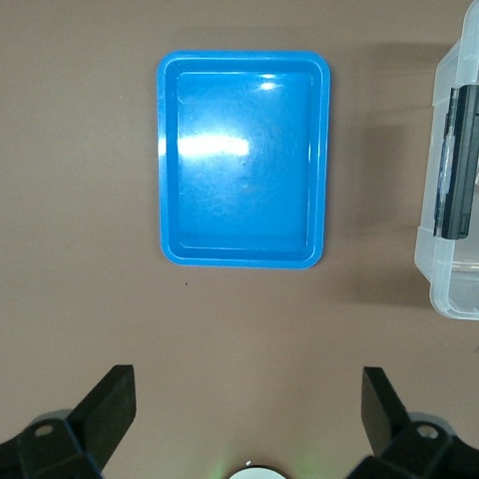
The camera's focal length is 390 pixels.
The latch measures 4 centimetres across.
The object referred to as the latch is roughly 18 centimetres long.
